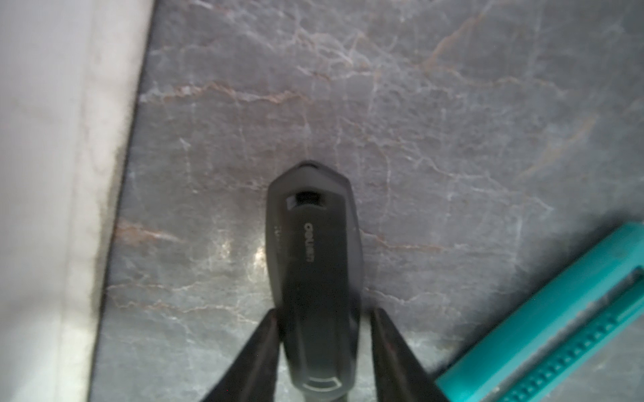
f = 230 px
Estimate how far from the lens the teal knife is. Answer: 3.2 in.
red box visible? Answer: Nope.
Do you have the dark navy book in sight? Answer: Nope.
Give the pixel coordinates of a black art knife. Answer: column 313, row 261
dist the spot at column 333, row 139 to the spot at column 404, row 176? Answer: Looks like 1.1 in.
